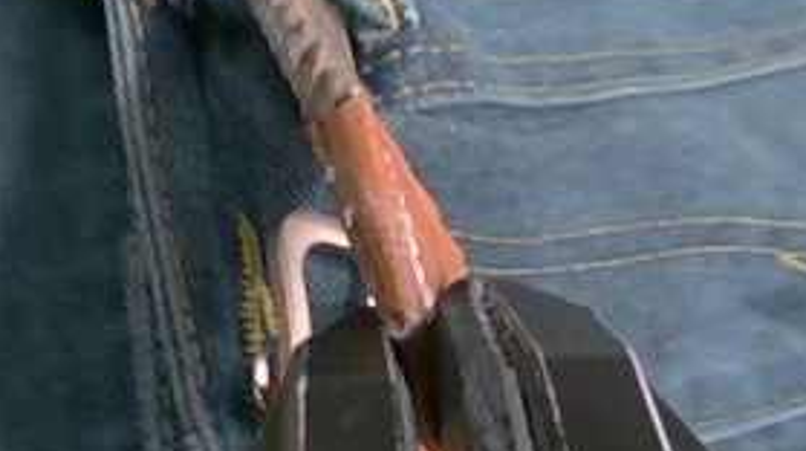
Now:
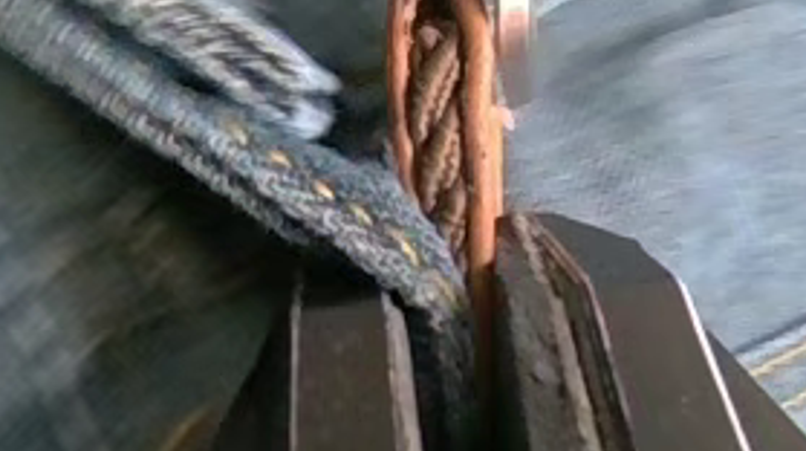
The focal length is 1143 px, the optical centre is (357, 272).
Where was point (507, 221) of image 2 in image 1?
on the gripper
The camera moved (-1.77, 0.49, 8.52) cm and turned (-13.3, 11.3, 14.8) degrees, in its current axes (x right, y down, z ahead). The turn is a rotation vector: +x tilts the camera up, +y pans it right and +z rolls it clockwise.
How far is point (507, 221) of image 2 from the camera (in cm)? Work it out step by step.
Same point in image 1: it moves with the camera, so can't triangulate
Depth by eye ≈ 8.9 cm
